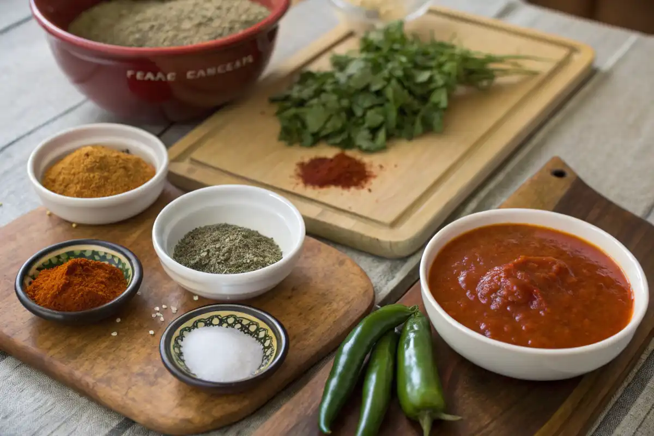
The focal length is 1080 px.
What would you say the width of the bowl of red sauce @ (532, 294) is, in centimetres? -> about 15.1 centimetres
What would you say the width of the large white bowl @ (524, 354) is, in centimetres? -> about 14.3 centimetres
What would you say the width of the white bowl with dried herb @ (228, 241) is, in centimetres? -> about 11.3 centimetres
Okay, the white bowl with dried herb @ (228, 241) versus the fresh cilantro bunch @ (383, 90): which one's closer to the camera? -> the white bowl with dried herb
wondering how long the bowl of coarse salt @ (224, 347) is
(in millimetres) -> about 85 millimetres
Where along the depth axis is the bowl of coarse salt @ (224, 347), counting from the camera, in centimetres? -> about 71.5 centimetres
